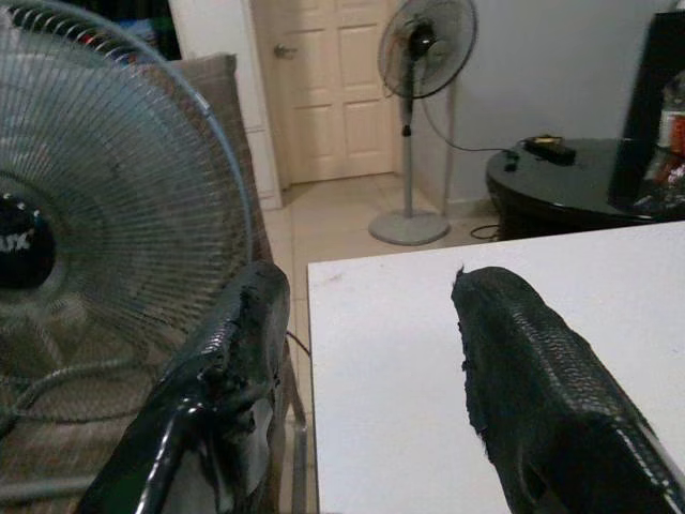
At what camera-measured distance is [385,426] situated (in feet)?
0.862

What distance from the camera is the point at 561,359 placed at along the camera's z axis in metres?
0.063

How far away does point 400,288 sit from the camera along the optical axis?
15.45 inches

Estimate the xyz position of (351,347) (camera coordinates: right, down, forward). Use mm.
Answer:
(7, 73, 331)

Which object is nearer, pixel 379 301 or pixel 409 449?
pixel 409 449

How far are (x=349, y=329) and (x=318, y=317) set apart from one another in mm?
31

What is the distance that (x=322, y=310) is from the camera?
376mm

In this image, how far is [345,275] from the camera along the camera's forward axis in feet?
1.374

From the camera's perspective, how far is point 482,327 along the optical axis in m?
0.081

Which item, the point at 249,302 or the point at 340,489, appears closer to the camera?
the point at 249,302

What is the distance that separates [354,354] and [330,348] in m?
0.021

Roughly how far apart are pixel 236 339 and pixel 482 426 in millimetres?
50

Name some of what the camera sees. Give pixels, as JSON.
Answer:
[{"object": "standing fan", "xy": [408, 107]}, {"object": "cream door", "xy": [333, 79]}]

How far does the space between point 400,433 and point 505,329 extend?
0.207 meters

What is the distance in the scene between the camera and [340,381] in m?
0.302

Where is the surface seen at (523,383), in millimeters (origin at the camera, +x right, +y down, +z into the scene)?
(27, 20, 65)

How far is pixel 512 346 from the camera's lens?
70 millimetres

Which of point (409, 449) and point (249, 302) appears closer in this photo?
point (249, 302)
